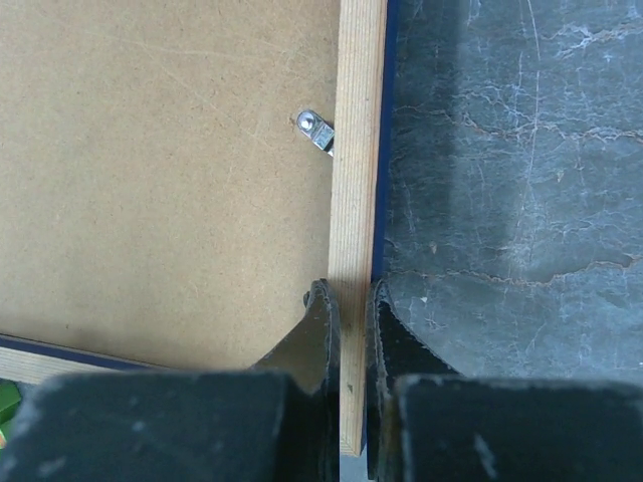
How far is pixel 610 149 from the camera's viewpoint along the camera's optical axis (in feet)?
0.503

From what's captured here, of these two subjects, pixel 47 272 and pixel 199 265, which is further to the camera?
pixel 47 272

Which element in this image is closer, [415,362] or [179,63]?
[415,362]

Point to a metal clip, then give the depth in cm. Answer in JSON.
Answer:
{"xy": [313, 129], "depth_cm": 17.0}

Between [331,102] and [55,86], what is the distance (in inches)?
5.34

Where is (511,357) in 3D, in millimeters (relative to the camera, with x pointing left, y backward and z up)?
(-84, -183, -51)

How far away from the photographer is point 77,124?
21.1cm

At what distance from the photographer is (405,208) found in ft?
0.606

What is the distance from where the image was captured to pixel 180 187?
0.197 m

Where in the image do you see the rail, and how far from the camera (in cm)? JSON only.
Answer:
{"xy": [359, 121], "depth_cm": 13.8}

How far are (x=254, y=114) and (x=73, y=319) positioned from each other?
5.27 inches

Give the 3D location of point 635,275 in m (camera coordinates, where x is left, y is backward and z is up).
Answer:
(-0.123, -0.159, -0.014)

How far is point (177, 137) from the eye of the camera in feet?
0.642

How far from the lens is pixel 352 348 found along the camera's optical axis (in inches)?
3.45

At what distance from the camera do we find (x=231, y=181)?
18.9 cm

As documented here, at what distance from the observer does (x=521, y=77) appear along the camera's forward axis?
0.520ft

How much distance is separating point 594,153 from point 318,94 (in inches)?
4.25

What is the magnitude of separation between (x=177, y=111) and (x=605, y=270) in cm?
19.0
